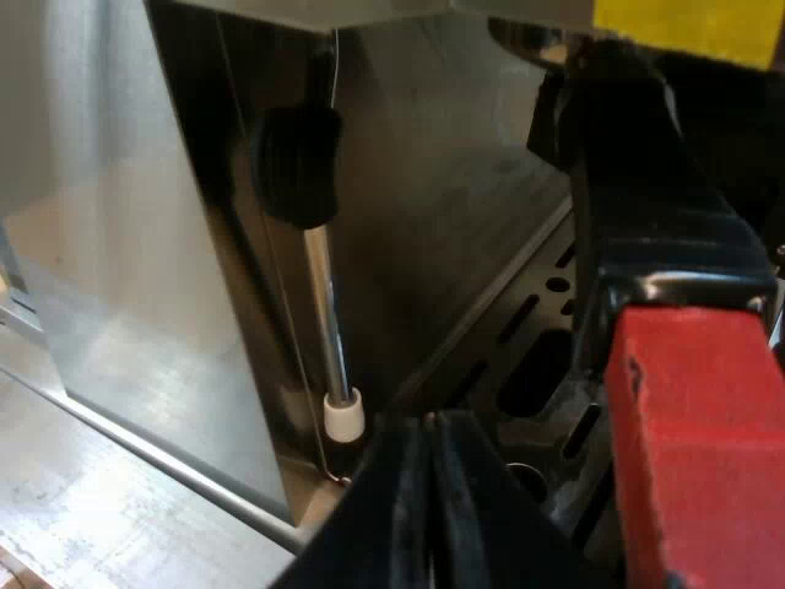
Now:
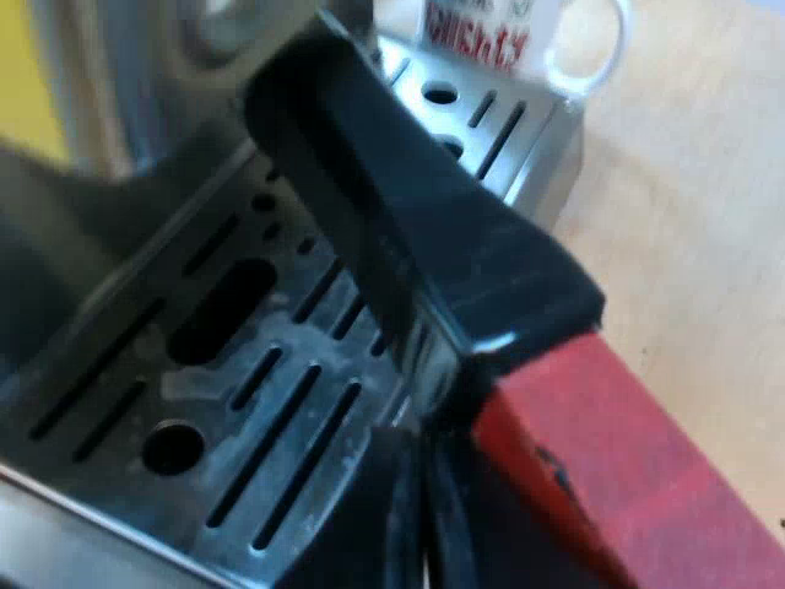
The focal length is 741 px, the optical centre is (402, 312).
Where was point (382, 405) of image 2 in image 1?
hidden
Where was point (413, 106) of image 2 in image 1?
hidden
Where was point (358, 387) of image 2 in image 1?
hidden
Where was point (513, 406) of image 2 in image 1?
moved
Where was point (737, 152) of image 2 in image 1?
out of view
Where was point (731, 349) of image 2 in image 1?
out of view
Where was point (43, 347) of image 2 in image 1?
[394, 398]
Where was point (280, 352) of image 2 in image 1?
[599, 409]
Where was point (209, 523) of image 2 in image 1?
hidden
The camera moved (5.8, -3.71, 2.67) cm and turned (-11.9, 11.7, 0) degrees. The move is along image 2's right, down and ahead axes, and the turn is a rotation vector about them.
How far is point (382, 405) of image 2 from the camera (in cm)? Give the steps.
Same point in image 1: hidden, so can't triangulate
Estimated depth ≈ 25.3 cm
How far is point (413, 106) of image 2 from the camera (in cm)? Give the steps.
Same point in image 1: hidden, so can't triangulate
Estimated depth ≈ 36.1 cm
